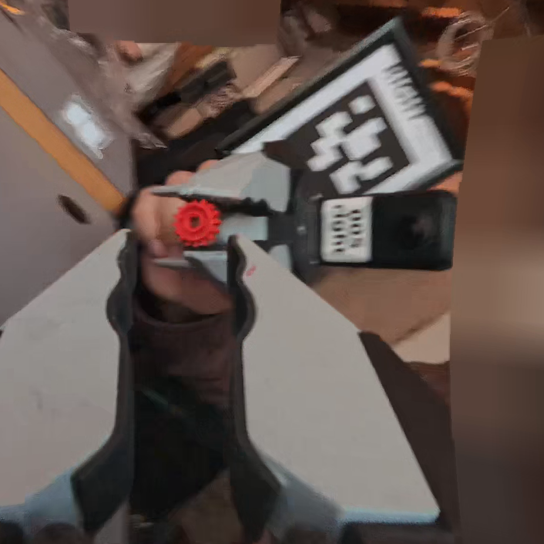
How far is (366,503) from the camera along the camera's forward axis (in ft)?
0.22

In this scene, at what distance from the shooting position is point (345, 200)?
310 mm

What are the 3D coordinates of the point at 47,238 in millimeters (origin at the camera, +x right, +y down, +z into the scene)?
(-174, -27, 341)

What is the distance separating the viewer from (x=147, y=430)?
1.636 ft

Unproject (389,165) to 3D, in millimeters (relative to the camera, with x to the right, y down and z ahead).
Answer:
(171, -164, 783)

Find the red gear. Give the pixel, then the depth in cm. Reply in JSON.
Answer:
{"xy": [194, 222], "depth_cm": 17.4}

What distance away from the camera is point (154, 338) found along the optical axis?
36.4 centimetres

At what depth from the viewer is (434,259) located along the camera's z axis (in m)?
0.28

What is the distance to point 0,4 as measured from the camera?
561mm

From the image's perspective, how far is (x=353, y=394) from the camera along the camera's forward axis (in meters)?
0.08

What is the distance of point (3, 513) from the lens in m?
0.06
